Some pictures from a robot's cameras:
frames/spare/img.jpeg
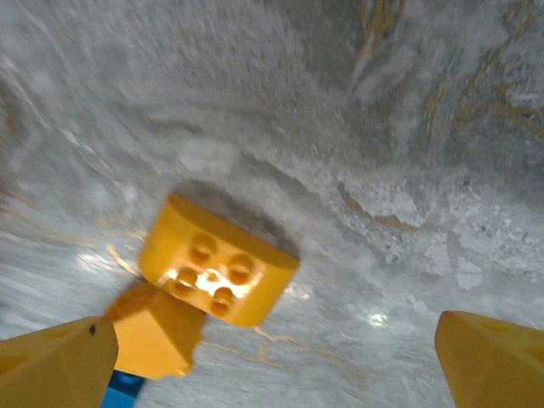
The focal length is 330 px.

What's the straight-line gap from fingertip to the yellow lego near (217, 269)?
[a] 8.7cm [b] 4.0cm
[b] 4.0cm
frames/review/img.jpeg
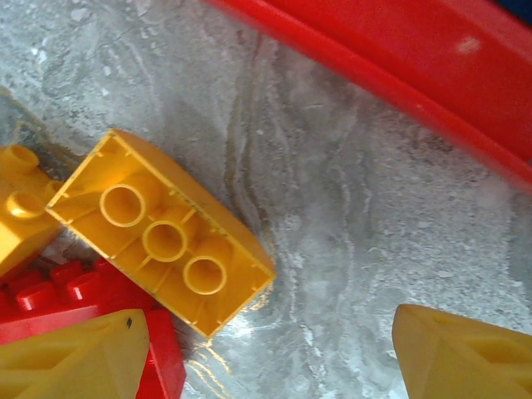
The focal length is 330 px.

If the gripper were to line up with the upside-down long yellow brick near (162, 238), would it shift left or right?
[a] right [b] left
[b] left
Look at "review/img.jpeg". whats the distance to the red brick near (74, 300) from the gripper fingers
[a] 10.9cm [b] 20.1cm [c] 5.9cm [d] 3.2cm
[c] 5.9cm
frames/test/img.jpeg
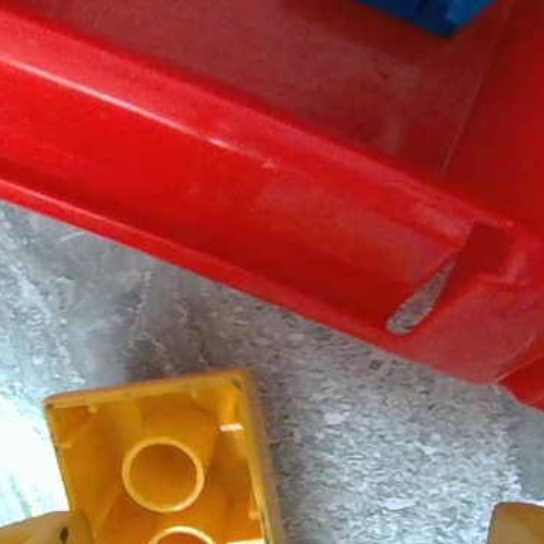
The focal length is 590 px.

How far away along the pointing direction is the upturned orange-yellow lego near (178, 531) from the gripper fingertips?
0.7cm.
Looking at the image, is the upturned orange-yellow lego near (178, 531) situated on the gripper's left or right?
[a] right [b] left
[b] left
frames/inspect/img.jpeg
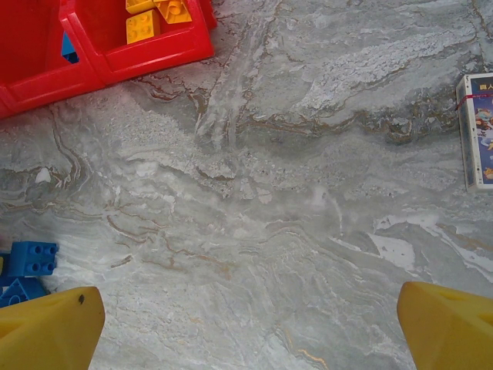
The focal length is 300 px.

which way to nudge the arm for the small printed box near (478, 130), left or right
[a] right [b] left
[a] right
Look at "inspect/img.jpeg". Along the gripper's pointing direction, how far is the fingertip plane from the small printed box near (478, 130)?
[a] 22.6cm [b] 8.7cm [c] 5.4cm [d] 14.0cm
[d] 14.0cm
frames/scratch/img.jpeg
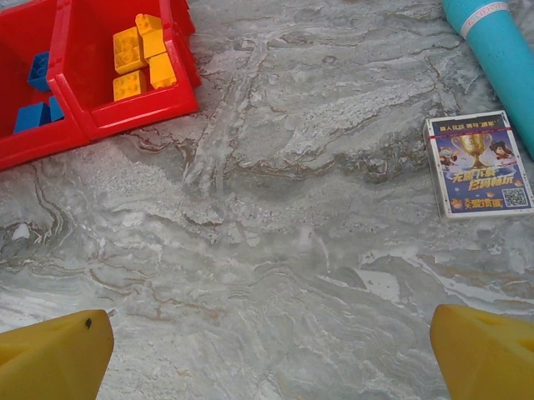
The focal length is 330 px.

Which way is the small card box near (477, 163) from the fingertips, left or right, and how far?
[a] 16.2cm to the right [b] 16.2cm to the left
[a] 16.2cm to the right
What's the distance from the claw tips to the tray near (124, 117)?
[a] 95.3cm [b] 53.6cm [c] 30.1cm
[c] 30.1cm
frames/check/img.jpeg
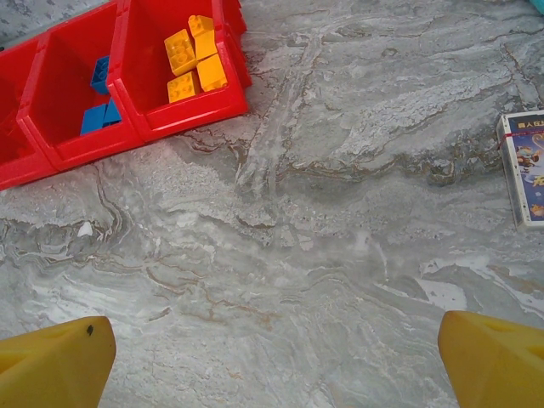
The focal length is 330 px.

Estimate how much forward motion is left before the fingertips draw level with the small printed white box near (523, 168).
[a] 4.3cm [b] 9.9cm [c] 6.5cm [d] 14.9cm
[d] 14.9cm
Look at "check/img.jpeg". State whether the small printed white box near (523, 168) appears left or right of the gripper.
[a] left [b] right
[b] right
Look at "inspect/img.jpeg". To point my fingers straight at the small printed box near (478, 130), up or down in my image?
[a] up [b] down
[a] up
